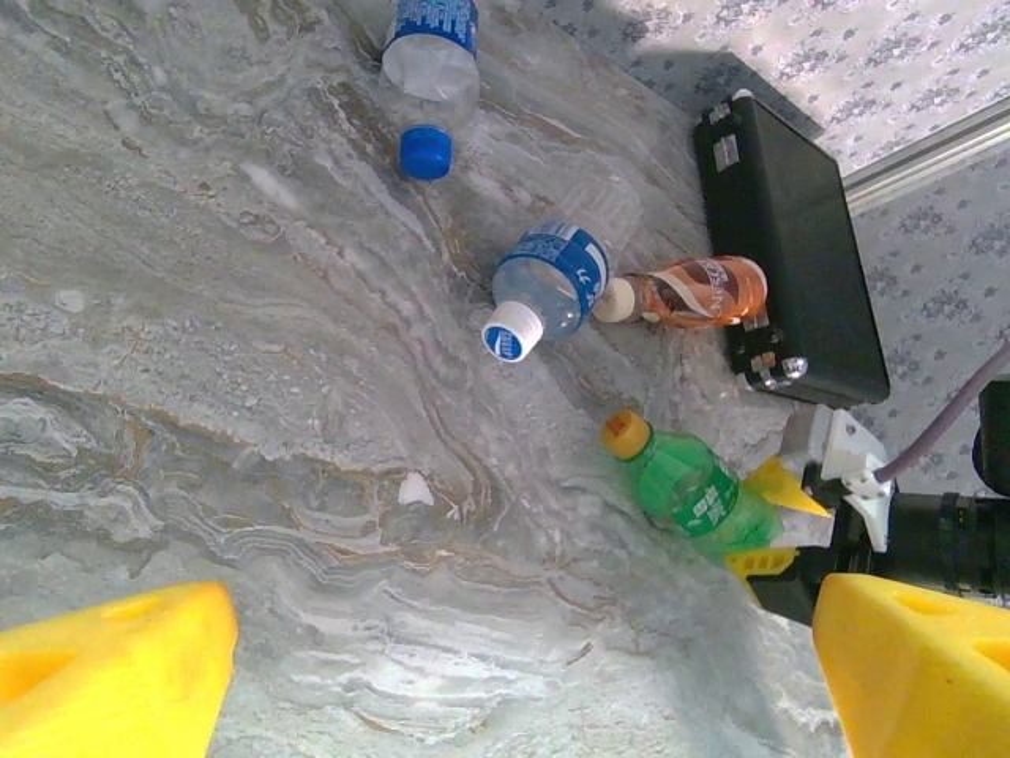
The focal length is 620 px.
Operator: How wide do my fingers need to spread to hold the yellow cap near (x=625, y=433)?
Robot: That'd be about 30 mm.
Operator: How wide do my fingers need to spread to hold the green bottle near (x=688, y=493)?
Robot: That'd be about 63 mm.
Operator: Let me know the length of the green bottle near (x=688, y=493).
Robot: Looks like 133 mm.
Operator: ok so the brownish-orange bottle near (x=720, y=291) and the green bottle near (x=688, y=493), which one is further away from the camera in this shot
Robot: Looks like the brownish-orange bottle.
